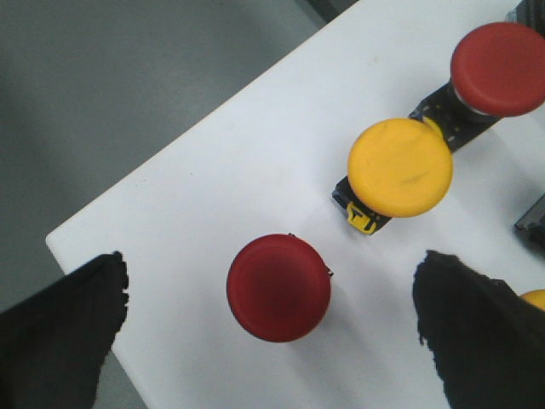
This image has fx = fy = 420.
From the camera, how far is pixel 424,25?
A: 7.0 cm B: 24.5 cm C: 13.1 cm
B
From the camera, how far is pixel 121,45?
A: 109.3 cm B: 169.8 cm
A
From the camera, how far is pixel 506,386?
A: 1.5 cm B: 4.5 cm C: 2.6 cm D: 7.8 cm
D
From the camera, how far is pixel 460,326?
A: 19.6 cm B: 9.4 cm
B
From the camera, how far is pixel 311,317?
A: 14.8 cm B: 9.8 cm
A
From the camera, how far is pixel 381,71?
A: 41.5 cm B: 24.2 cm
B
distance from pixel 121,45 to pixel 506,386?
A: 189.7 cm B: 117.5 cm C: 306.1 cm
B
